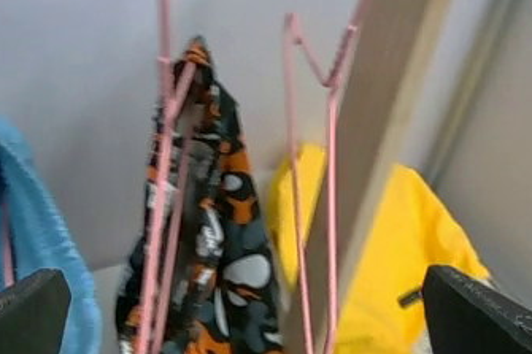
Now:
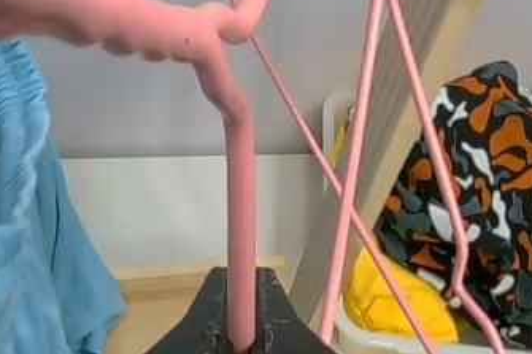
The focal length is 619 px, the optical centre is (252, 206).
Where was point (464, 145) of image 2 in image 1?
hidden
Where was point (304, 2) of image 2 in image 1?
hidden
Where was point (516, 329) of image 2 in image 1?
hidden
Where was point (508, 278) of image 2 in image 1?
hidden
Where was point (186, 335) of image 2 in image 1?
on the gripper
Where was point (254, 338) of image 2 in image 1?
on the gripper
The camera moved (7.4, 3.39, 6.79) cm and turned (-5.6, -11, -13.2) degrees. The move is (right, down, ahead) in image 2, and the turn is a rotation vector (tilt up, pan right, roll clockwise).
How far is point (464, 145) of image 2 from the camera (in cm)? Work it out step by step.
Match in image 1: hidden, so can't triangulate
Depth by eye ~ 58.5 cm
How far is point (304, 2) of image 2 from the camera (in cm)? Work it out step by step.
Match in image 1: hidden, so can't triangulate
Depth by eye ~ 65.8 cm
